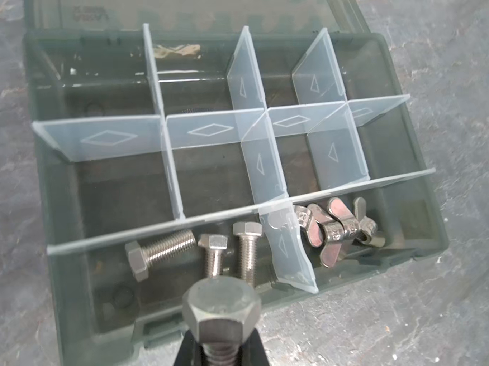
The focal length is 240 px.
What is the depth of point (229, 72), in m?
0.22
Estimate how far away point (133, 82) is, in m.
0.20
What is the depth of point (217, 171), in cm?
21.4
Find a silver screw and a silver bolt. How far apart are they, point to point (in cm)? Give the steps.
Silver screw: pixel (248, 230), depth ≈ 18.6 cm
Silver bolt: pixel (143, 255), depth ≈ 16.5 cm
Difference in the image plane ≈ 7.6 cm
Depth difference = 18.6 − 16.5 = 2.1 cm
Distance = √(difference in the image plane² + depth difference²) = √(7.6² + 2.1²) = 7.9 cm
